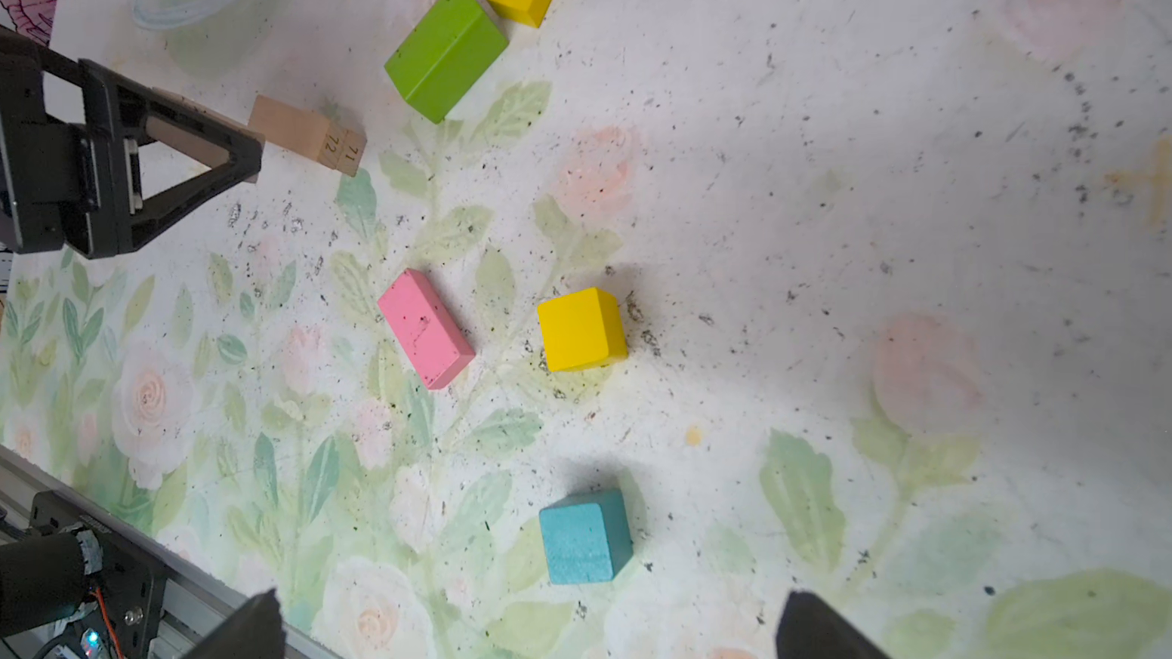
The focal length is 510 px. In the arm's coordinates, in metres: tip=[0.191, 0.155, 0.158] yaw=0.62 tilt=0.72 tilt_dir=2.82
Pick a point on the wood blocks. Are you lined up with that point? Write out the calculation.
Wood blocks: pixel (426, 337)
Spot straight below the gripper: (680, 482)
Gap right in the image ≈ -0.130 m
Gap up in the image ≈ 0.066 m
Image right, in the arm's axes = (cos(yaw), sin(yaw)) = (cos(0.62), sin(0.62)) = (0.814, 0.581)
Image up, in the arm's axes = (-sin(yaw), cos(yaw)) = (-0.581, 0.814)
Move = gap right * image right + gap up * image up = -0.130 * (0.814, 0.581) + 0.066 * (-0.581, 0.814) = (-0.144, -0.022) m
New position = tip + move = (0.191, 0.155) + (-0.144, -0.022) = (0.047, 0.133) m
Distance to move = sqrt((-0.144)^2 + (-0.022)^2) = 0.146 m
Lined up (within 0.02 m)? 0.146 >= 0.02, so no
